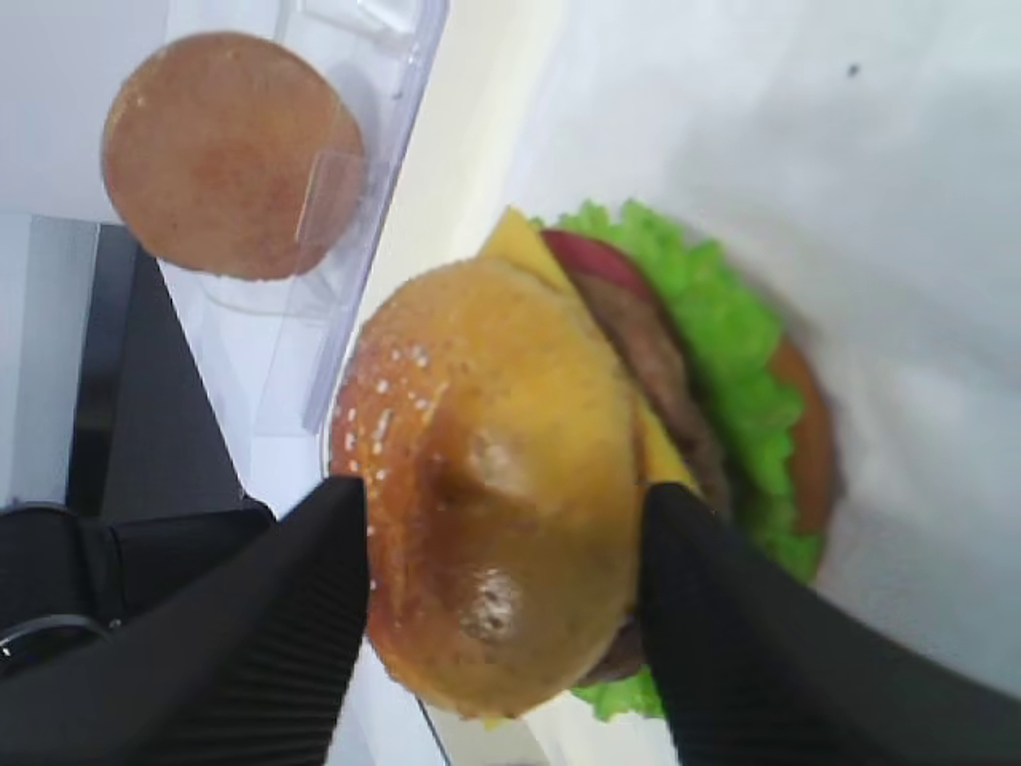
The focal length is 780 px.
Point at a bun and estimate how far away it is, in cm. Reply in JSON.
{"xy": [220, 123], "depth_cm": 29.0}
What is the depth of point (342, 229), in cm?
32.9
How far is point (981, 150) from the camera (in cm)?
13.8
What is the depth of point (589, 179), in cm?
21.8
